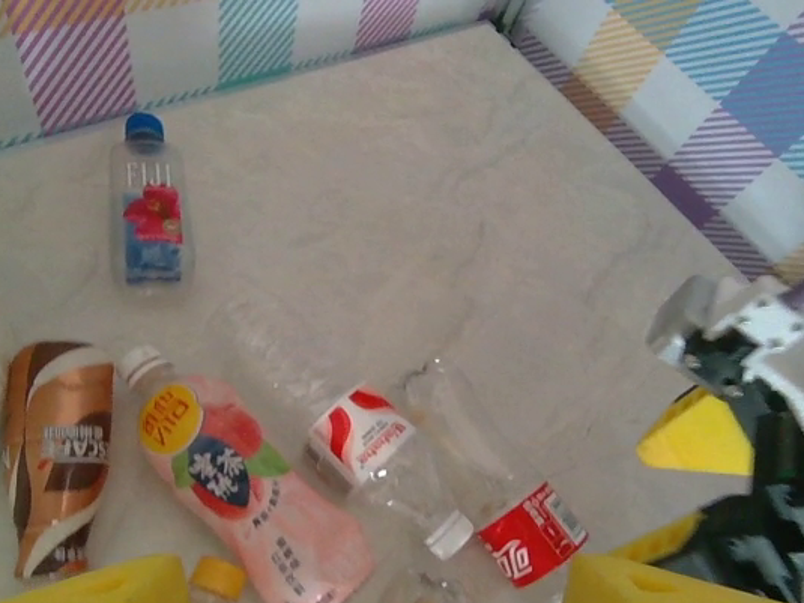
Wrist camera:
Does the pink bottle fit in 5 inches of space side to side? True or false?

True.

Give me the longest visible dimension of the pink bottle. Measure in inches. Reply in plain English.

close to 8.0 inches

